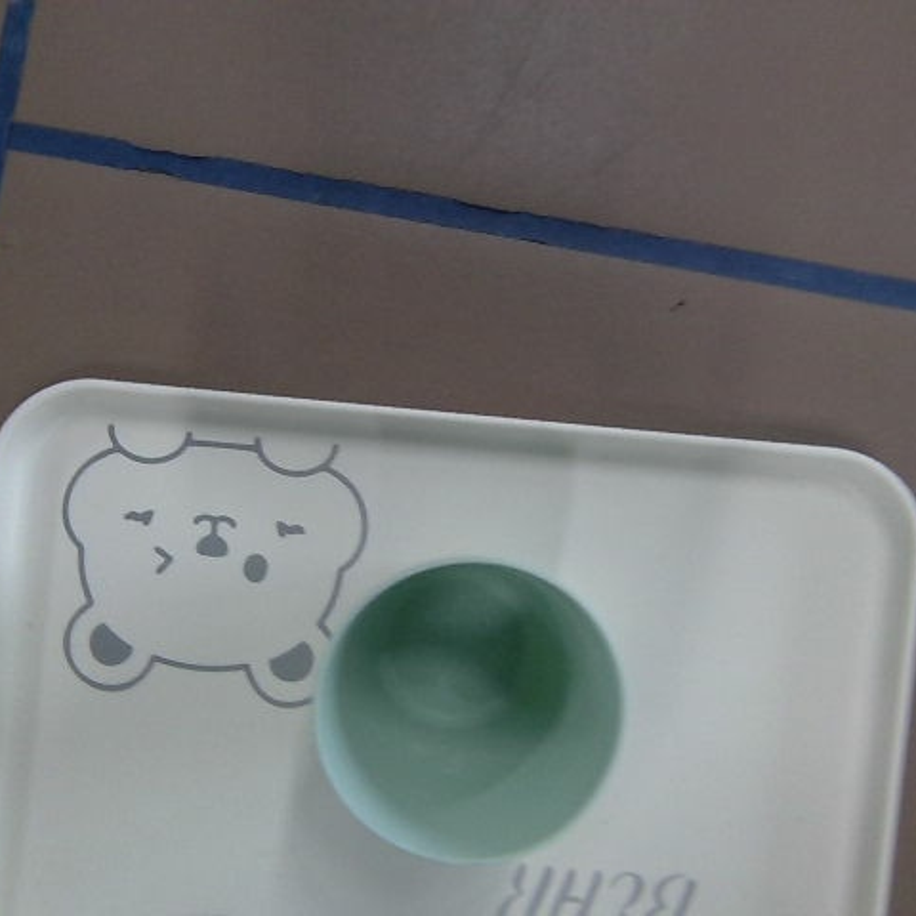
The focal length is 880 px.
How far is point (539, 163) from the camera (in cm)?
30.2
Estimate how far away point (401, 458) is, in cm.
30.0
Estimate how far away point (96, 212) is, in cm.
30.2
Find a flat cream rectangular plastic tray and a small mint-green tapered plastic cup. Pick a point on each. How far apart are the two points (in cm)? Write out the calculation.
Flat cream rectangular plastic tray: at (752, 554), depth ≈ 29.9 cm
Small mint-green tapered plastic cup: at (466, 707), depth ≈ 29.8 cm
Gap across the image ≈ 11.0 cm
Depth gap = 29.9 − 29.8 = 0.1 cm
Distance = √(gap across the image² + depth gap²) = √(11.0² + 0.1²) = 11.0 cm
